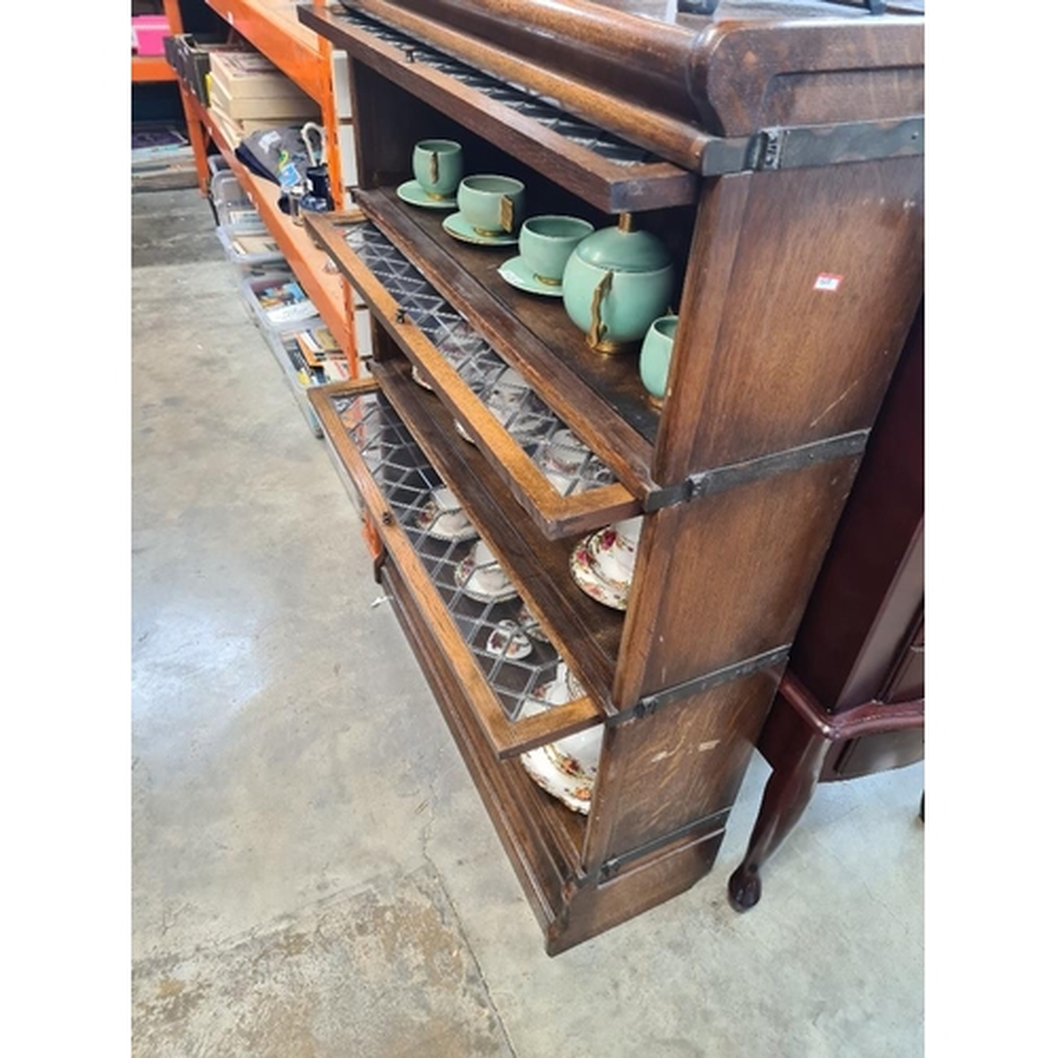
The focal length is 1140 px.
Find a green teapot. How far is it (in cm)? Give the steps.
Pixel: (618, 284)
Edge pixels: (599, 352), (631, 214)
Size in the image = √((631 - 599)² + (352 - 214)²) = 142 px
Physical size ≈ 16.4 cm
Distance from the camera = focal length · physical size / size in the image = 1140 · 16.4 / 142 = 131.7 cm
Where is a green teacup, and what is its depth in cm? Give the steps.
Pixel: (657, 358)
Edge pixels: (652, 403), (663, 316)
Size in the image = √((663 - 652)² + (403 - 316)²) = 88 px
Physical size ≈ 9.6 cm
Distance from the camera = focal length · physical size / size in the image = 1140 · 9.6 / 88 = 124.4 cm
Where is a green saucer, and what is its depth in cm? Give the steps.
Pixel: (475, 235)
Edge pixels: (443, 223), (513, 244)
Size in the image = √((513 - 443)² + (244 - 223)²) = 73 px
Physical size ≈ 10.3 cm
Distance from the camera = focal length · physical size / size in the image = 1140 · 10.3 / 73 = 160.8 cm
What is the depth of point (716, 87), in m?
0.990
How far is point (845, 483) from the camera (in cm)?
132.6
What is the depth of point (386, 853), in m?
1.874
